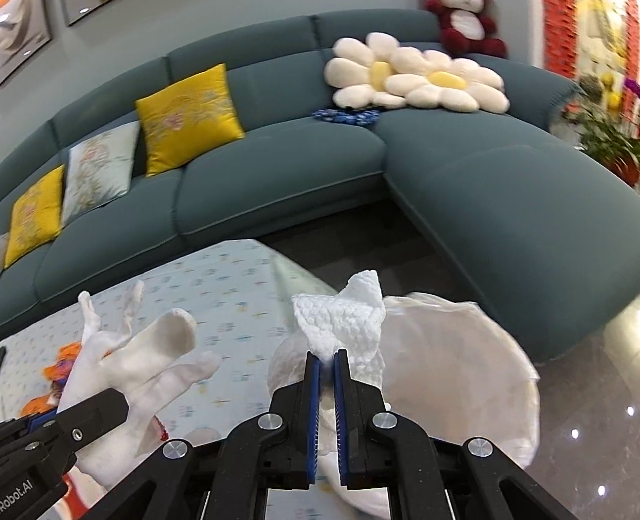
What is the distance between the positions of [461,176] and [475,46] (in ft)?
4.068

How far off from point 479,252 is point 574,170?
1.589 ft

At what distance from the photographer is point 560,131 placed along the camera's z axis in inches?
45.56

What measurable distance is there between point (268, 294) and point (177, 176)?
33.85 inches

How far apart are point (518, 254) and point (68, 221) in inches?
61.90

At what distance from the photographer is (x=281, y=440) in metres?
0.072

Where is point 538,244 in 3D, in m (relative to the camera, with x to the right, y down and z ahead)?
(0.415, -0.039, 0.477)

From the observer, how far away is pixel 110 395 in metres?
0.111

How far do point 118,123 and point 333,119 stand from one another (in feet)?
3.339

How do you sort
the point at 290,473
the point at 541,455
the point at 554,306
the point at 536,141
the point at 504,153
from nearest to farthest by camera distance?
the point at 290,473, the point at 554,306, the point at 541,455, the point at 504,153, the point at 536,141

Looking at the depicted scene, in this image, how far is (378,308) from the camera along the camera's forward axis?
5.51 inches

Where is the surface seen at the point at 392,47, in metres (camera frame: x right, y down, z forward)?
(0.336, -1.037, 1.194)

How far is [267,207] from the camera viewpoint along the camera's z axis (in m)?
0.919

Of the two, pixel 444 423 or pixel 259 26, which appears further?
pixel 259 26

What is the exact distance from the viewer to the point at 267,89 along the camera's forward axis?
47.89 inches

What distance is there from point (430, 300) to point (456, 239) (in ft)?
1.075

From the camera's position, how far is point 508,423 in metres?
0.261

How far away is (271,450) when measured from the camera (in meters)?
0.069

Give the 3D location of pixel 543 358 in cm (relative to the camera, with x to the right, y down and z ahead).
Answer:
(39.2, 16.5, 41.3)

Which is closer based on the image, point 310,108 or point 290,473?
point 290,473

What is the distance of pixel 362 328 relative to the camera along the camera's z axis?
5.07 inches

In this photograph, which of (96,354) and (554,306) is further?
(554,306)

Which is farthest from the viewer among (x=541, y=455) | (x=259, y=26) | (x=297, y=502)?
(x=259, y=26)
